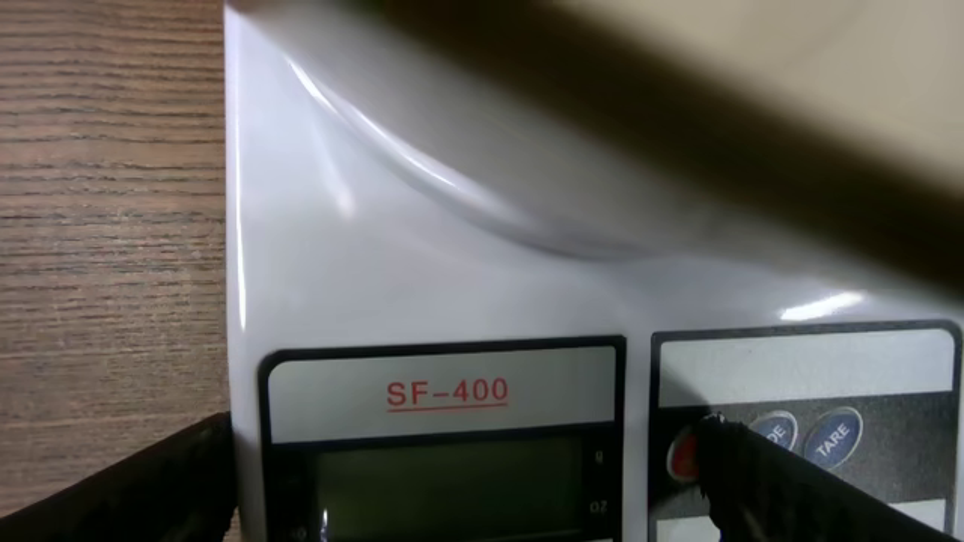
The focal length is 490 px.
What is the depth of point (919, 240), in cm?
9.8
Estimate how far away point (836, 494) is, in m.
0.067
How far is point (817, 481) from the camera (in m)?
0.071
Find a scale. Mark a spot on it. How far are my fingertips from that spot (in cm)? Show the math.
Where the fingertips would meet: at (478, 445), depth ≈ 9.5 cm
Scale: at (470, 330), depth ≈ 9.0 cm
Forward = object depth - fingertip depth = 9.0 - 9.5 = -0.5 cm
Right of the fingertips ≈ -0.1 cm
Down from the fingertips ≈ -2.3 cm
Distance = sqrt(forward^2 + right^2 + down^2) = sqrt((-0.5)^2 + (-0.1)^2 + (-2.3)^2) = 2.4 cm
